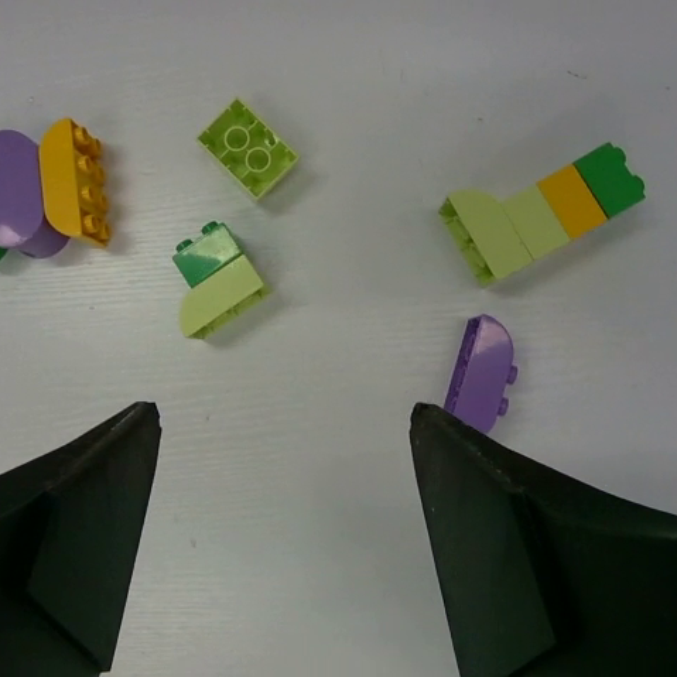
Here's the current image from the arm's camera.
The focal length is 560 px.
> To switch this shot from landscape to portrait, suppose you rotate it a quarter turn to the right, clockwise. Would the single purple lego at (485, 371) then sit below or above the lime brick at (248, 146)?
below
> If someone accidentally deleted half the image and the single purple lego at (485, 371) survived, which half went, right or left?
left
